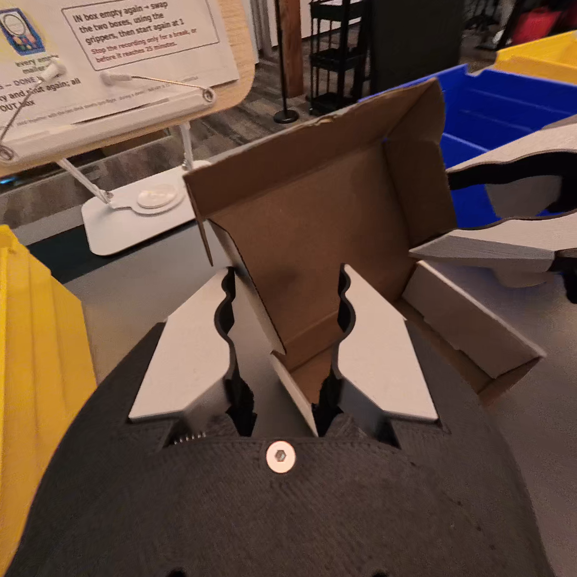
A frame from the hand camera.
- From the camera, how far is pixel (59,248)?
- around 0.346 m
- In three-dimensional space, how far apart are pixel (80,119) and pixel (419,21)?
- around 0.975 m
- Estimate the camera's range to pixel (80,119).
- around 0.231 m
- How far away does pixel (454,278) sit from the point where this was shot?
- around 0.267 m
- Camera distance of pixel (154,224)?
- around 0.357 m
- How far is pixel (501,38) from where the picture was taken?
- around 2.849 m
